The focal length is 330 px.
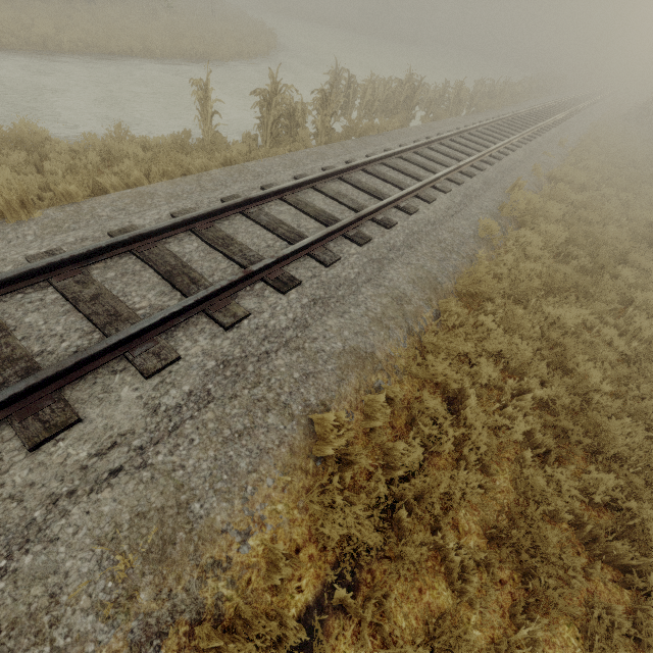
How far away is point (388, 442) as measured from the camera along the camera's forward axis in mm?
3816

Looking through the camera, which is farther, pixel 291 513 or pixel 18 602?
pixel 291 513

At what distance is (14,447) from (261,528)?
7.02 ft

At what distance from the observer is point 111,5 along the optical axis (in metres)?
18.6

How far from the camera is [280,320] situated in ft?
13.8

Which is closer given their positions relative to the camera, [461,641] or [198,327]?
[461,641]

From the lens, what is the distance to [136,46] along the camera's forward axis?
48.5 feet

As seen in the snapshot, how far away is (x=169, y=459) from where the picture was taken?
2953 mm

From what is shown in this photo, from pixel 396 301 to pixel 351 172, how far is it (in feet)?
14.2

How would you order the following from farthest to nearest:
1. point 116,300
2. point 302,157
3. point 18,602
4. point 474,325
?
1. point 302,157
2. point 474,325
3. point 116,300
4. point 18,602

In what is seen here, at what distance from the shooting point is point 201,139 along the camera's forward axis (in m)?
8.99

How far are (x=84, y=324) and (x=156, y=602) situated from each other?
9.05 ft

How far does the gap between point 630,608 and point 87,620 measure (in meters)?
4.90

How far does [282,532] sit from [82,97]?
14.0m

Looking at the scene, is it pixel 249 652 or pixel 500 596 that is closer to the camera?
pixel 249 652

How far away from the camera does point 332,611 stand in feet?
9.44

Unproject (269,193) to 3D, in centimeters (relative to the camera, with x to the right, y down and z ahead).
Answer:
(-105, -248, 608)

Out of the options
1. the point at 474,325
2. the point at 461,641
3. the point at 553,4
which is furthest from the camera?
the point at 553,4

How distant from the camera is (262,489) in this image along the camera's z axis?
119 inches

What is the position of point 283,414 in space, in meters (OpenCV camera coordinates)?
(-0.46, 0.94, 3.46)

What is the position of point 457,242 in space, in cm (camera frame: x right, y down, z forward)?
(278, -178, 692)

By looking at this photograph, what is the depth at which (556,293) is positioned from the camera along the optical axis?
6477mm
